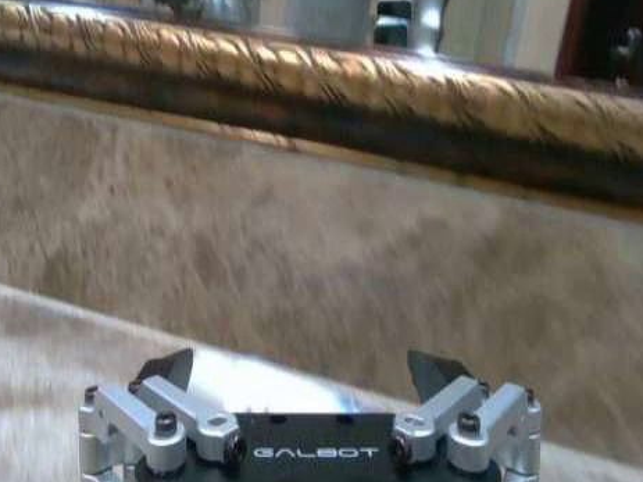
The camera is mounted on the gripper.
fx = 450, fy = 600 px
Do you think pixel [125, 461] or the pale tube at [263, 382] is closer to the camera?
pixel [125, 461]
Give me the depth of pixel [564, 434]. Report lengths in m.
0.322 m
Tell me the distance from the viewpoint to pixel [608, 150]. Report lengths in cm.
26.3 cm
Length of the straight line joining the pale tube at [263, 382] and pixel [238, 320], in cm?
3.9 cm
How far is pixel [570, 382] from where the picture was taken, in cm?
31.2 cm
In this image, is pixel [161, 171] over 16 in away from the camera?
no
